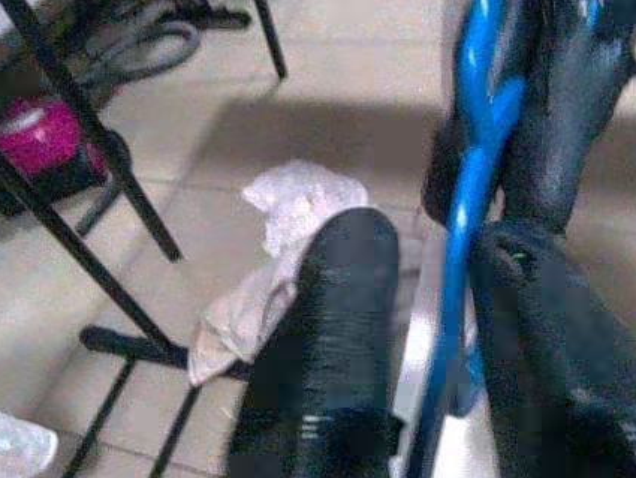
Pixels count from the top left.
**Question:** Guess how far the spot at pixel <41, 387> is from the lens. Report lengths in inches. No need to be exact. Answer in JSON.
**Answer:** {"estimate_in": 42}

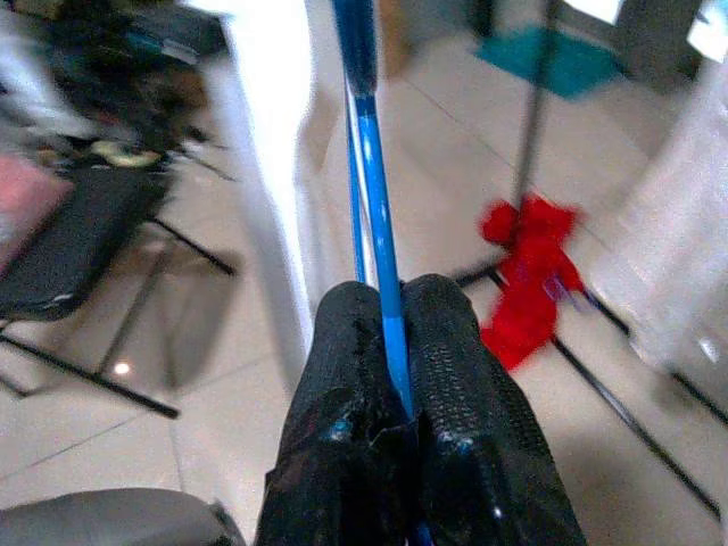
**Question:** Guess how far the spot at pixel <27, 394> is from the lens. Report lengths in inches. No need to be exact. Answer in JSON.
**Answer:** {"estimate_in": 43}

